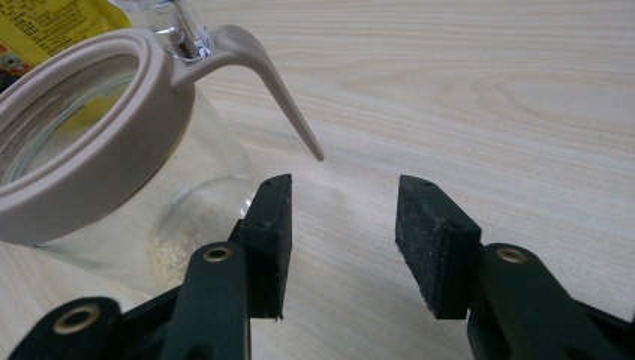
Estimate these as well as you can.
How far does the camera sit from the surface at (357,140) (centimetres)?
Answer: Measured from the camera, the surface at (357,140) is 18.0 cm away.
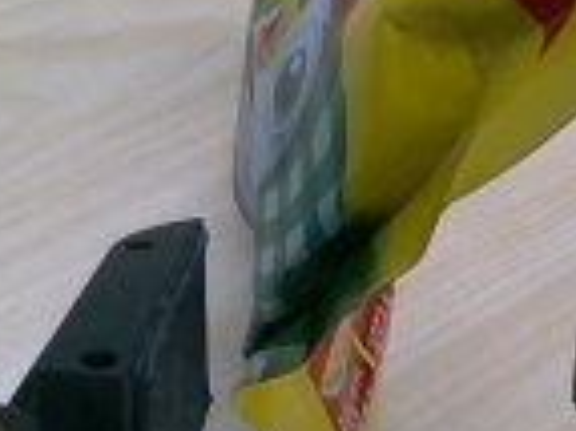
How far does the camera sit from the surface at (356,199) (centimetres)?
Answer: Measured from the camera, the surface at (356,199) is 9.6 cm away.
